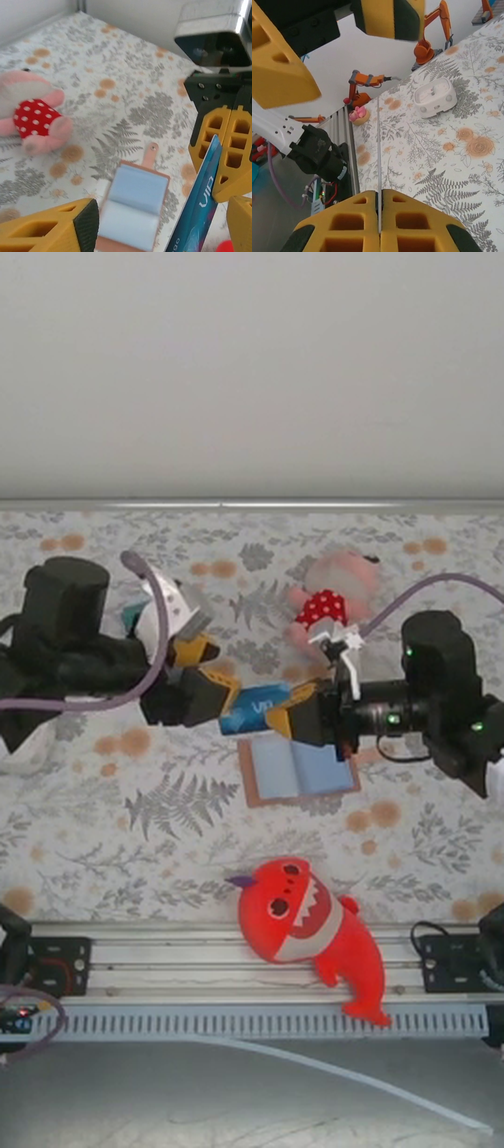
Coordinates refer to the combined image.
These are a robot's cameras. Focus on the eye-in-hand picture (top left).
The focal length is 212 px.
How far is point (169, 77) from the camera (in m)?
0.617
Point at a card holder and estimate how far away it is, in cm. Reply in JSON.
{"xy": [133, 189], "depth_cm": 37.5}
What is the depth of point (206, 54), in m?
0.138
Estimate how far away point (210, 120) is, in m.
0.160
